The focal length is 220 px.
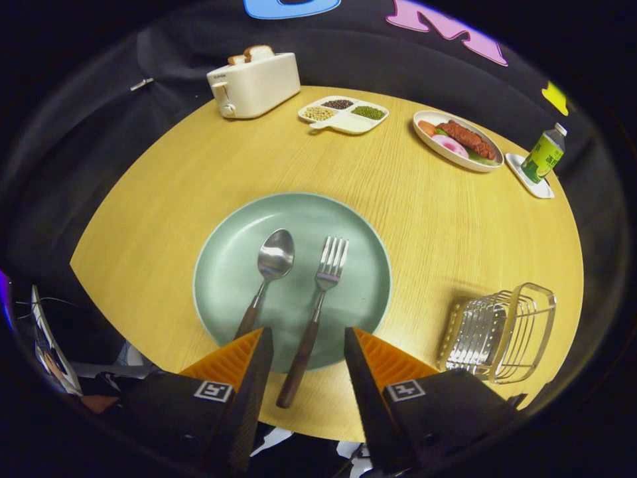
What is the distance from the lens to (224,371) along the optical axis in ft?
0.266

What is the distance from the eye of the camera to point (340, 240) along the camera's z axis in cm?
23.9

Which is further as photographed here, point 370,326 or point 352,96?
point 352,96

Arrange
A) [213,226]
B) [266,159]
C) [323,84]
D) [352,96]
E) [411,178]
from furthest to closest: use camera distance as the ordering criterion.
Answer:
[323,84] > [352,96] > [266,159] > [411,178] > [213,226]

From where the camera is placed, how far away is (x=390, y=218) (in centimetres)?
26.2

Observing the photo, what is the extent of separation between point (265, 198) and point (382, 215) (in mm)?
145

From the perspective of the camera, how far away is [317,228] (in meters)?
0.249

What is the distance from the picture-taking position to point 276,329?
196 millimetres

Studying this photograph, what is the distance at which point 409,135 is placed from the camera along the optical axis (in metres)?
0.358

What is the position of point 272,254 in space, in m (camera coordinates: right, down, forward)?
(-0.050, 0.019, 0.231)

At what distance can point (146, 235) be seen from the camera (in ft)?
0.885

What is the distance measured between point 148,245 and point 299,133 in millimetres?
344

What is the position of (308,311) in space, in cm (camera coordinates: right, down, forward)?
(-0.9, 8.2, 20.6)

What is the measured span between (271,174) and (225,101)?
0.280m

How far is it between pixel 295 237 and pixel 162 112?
105.7 centimetres

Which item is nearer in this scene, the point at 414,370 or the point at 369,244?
the point at 414,370

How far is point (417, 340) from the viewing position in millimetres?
189

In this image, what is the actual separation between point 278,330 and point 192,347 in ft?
0.372

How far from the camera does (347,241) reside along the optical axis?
0.777ft

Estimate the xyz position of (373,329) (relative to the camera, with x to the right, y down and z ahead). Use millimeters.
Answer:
(51, 93, 176)

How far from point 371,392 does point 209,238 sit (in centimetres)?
21.8

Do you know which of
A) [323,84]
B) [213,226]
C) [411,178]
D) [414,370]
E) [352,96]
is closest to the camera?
[414,370]

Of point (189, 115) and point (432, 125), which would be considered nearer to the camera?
point (432, 125)
